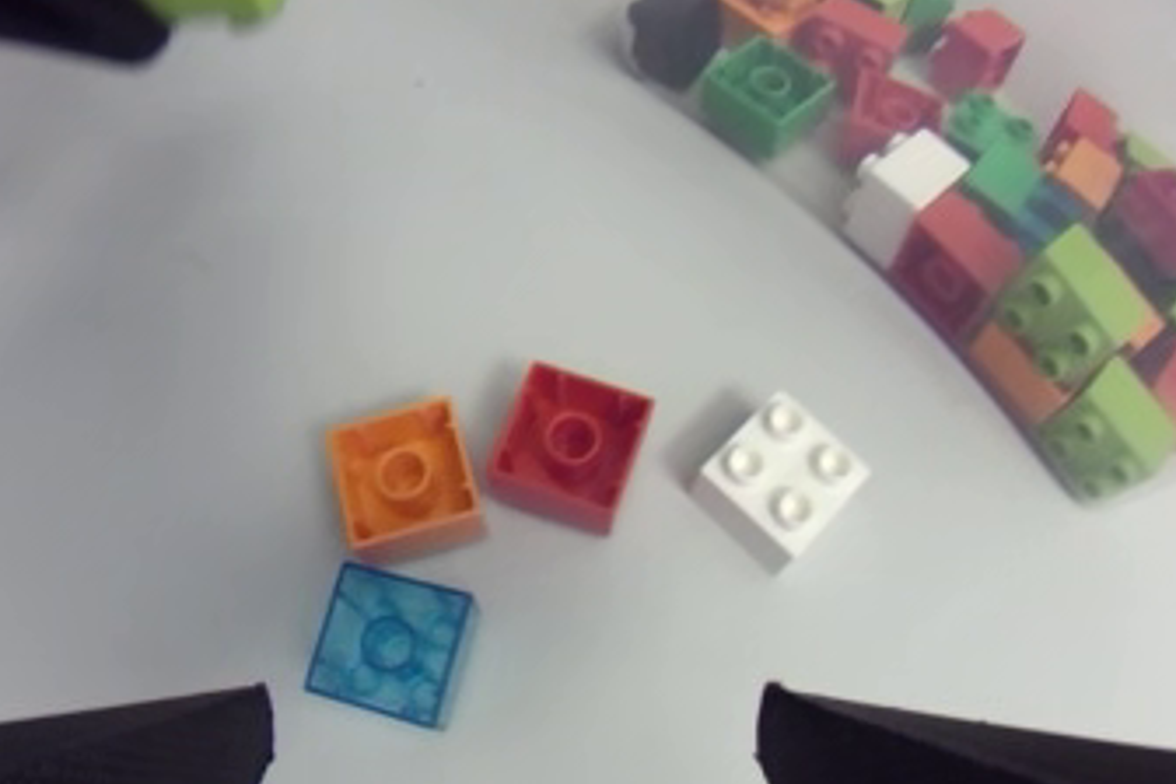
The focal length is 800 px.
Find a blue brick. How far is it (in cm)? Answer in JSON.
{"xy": [397, 617], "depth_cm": 17.7}
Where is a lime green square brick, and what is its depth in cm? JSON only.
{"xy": [1111, 435], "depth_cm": 17.1}
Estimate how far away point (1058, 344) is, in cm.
17.2
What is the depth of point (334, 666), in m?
0.17
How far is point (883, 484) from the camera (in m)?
0.20
